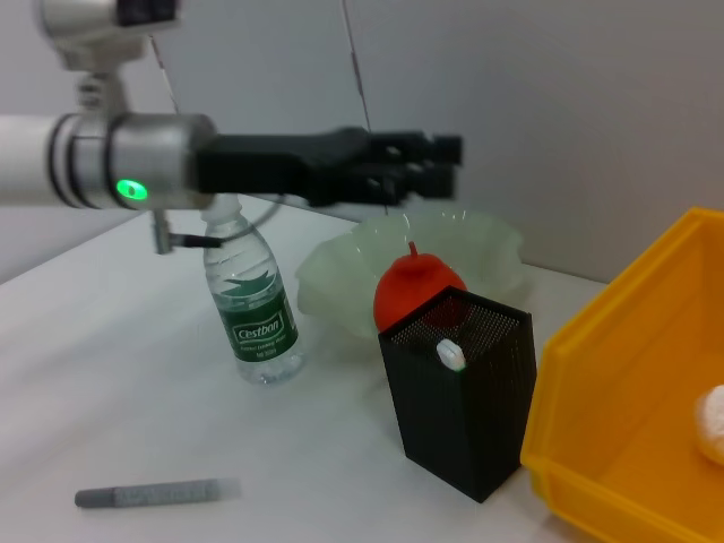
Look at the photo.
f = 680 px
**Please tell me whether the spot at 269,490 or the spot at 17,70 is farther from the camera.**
the spot at 17,70

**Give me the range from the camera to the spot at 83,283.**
about 872 millimetres

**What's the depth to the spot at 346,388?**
about 581 millimetres

